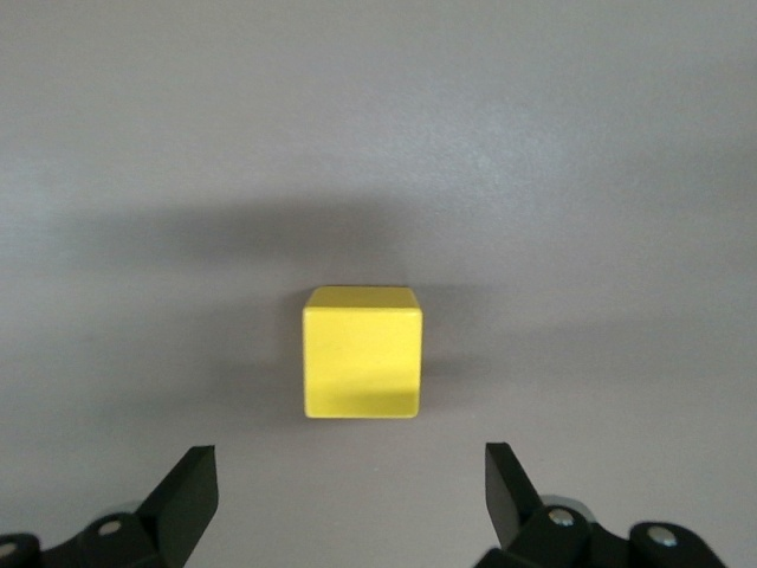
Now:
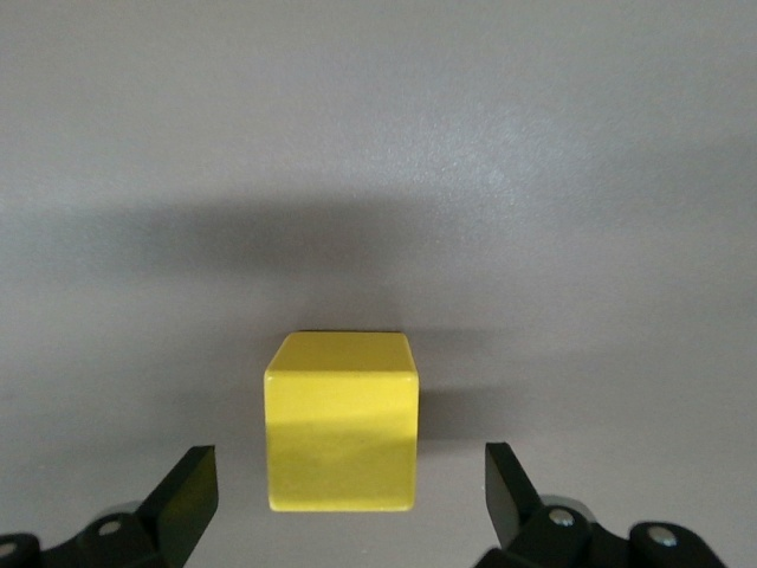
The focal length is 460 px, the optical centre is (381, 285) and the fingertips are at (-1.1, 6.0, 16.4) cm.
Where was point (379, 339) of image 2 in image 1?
[389, 290]
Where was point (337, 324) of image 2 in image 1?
[356, 280]
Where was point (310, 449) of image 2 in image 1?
[338, 367]
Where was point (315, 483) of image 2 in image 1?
[341, 395]
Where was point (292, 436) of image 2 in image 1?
[325, 356]
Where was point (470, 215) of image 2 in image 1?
[463, 192]
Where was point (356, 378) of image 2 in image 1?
[375, 313]
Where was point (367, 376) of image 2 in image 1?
[383, 311]
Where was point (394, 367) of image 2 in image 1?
[403, 305]
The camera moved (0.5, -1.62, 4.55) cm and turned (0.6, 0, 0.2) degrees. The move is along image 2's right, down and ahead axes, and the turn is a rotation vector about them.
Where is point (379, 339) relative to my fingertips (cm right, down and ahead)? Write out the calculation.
Match in image 1: (389, 290)
Lens distortion: small
With the camera's turn undone = (389, 290) rotated by (-0.6, 0, -0.2) degrees = (389, 295)
Parallax in y = 295 - 339 = -44 px
Pixels from centre = 295 - 285 = 10 px
Depth = (focal length * move down - pixels from centre * move ahead) / parallax = (460 * (-1.62) - 10 * 4.55) / (-44) = (-745.2 - 45.5) / (-44) = -790.7 / (-44) = 18.0 cm
Right of the camera = (x - centre x) * depth / focal length = (379 - 381) * 18.0 / 460 = -0.1 cm
Down from the camera = (y - centre y) * depth / focal length = (339 - 285) * 18.0 / 460 = 2.1 cm
Offset = (right, down, depth) - fingertips = (-0.1, 2.1, 18.0) - (-1.1, 6.0, 16.4) = (1.0, -3.9, 1.6) cm
Would the fingertips close on that exact spot? no
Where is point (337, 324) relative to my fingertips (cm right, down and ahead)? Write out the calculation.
Match in image 1: (356, 280)
Lens distortion: small
With the camera's turn undone = (356, 280) rotated by (-0.6, 0, -0.2) degrees = (356, 285)
Parallax in y = 285 - 324 = -39 px
Pixels from centre = 285 - 285 = 0 px
Depth = (focal length * move down - pixels from centre * move ahead) / parallax = (460 * (-1.62) - 0 * 4.55) / (-39) = (-745.2 - 0) / (-39) = -745.2 / (-39) = 19.1 cm
Right of the camera = (x - centre x) * depth / focal length = (337 - 381) * 19.1 / 460 = -1.8 cm
Down from the camera = (y - centre y) * depth / focal length = (324 - 285) * 19.1 / 460 = 1.6 cm
Offset = (right, down, depth) - fingertips = (-1.8, 1.6, 19.1) - (-1.1, 6.0, 16.4) = (-0.7, -4.4, 2.7) cm
Would the fingertips close on that exact spot? no
